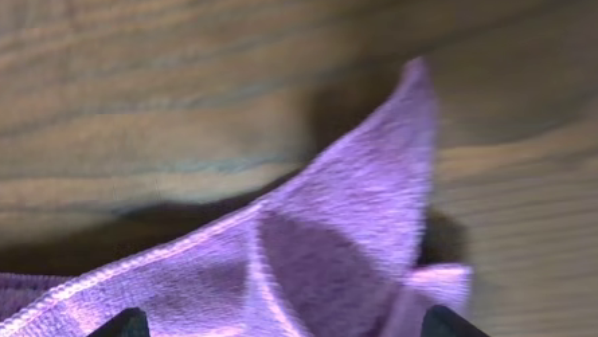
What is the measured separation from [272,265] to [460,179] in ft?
0.24

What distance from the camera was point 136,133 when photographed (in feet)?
0.55

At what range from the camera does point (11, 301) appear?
172mm

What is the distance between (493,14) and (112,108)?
0.14 metres

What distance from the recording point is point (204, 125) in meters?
0.16

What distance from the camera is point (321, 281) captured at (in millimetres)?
138

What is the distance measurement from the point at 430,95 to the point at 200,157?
8.6 centimetres

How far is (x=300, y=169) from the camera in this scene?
161mm

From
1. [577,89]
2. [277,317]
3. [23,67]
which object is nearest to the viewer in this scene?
[277,317]

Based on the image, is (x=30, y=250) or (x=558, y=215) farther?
(x=30, y=250)

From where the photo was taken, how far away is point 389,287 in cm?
14.5

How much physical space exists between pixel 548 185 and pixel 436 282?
0.05 m

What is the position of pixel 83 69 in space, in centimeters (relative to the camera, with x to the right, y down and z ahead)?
(-8.3, -3.8, 16.6)

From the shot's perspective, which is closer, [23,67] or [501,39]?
[501,39]

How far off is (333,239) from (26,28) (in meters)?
0.14

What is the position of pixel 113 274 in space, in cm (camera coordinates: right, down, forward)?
(-6.6, 3.8, 15.1)

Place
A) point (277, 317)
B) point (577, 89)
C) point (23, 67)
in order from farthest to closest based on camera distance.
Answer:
point (23, 67) → point (577, 89) → point (277, 317)

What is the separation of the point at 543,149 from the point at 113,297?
15.8 cm

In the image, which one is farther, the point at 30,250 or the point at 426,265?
the point at 30,250

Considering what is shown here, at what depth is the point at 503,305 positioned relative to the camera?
0.16 meters

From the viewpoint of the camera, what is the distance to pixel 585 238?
0.499ft

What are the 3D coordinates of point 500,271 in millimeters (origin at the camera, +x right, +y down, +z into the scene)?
(72, 37, 158)

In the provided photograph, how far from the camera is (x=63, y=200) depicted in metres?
0.18
